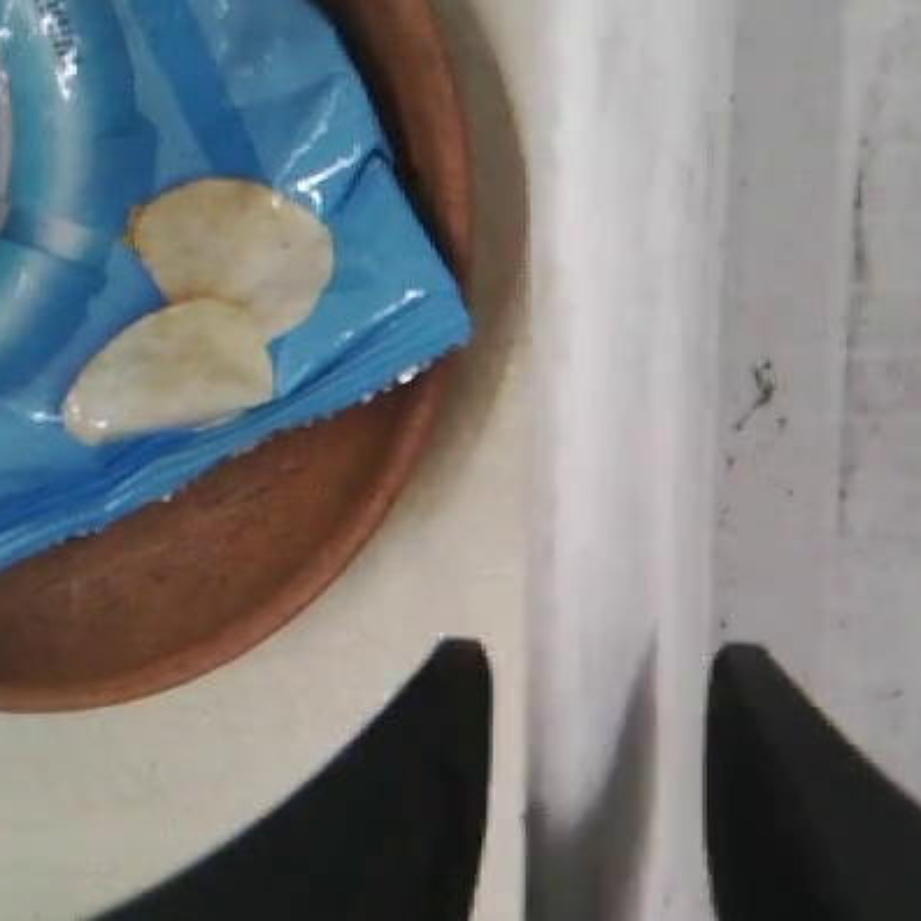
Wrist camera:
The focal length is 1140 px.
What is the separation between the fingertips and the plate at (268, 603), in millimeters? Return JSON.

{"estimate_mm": 64}

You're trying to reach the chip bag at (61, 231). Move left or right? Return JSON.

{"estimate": "left"}

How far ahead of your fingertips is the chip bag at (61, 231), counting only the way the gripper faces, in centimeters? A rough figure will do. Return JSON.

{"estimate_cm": 4}

